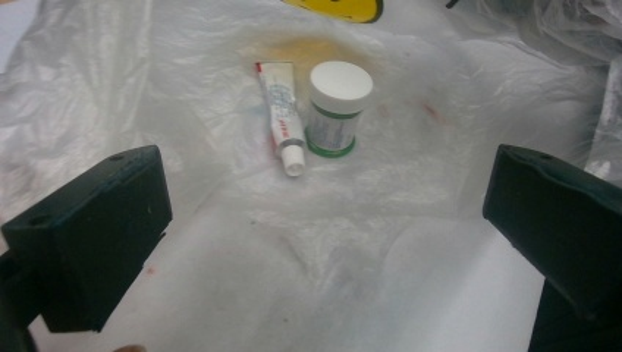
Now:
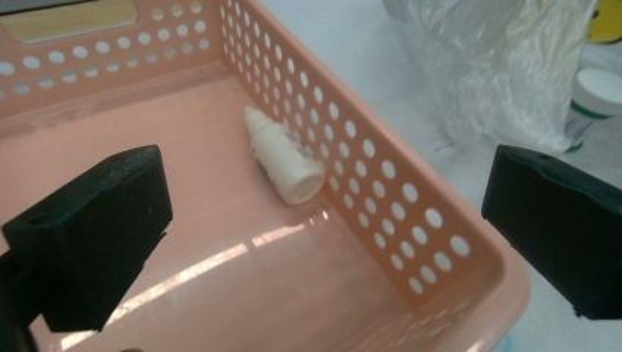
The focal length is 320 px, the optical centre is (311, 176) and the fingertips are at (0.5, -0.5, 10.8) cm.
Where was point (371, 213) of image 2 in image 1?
out of view
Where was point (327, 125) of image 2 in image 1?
out of view
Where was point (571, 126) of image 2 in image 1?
[327, 131]
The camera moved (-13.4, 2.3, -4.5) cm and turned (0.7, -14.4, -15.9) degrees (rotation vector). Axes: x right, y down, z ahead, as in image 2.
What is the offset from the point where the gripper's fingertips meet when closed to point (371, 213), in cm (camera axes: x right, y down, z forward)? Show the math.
Match in image 1: out of view, so can't triangulate
Depth ≈ 17.5 cm
Right of the camera = (x - centre x) · depth / focal length = (371 - 311) · 17.5 / 320 = 3.3 cm
Down from the camera = (y - centre y) · depth / focal length = (213 - 176) · 17.5 / 320 = 2.0 cm
From the fingertips = (right, down, depth) - fingertips = (3.3, 2.0, 17.5) - (0.5, -0.5, 10.8) = (2.8, 2.5, 6.7) cm
Would the fingertips close on that exact spot? no
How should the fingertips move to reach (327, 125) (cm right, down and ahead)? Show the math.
Match in image 1: out of view, so can't triangulate
Depth ≈ 18.1 cm
Right of the camera = (x - centre x) · depth / focal length = (327 - 311) · 18.1 / 320 = 0.9 cm
Down from the camera = (y - centre y) · depth / focal length = (125 - 176) · 18.1 / 320 = -2.9 cm
From the fingertips = (right, down, depth) - fingertips = (0.9, -2.9, 18.1) - (0.5, -0.5, 10.8) = (0.4, -2.4, 7.3) cm
Would the fingertips close on that exact spot? no
